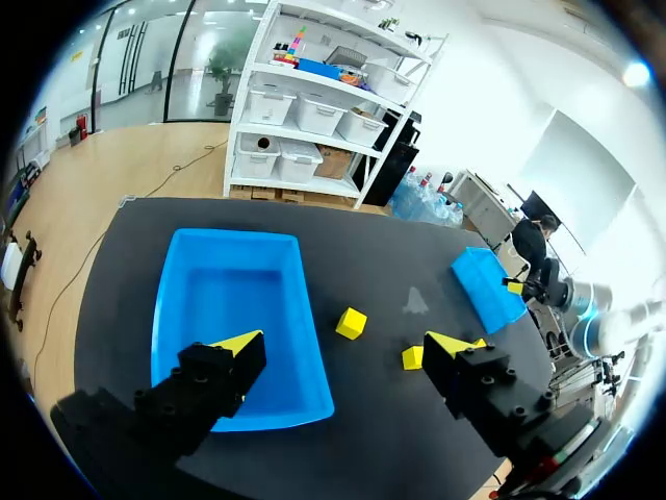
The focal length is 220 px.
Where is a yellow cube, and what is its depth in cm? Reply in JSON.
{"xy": [352, 322], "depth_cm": 29.0}
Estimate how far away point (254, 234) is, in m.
0.269
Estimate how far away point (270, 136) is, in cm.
121.4
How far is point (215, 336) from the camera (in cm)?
22.4
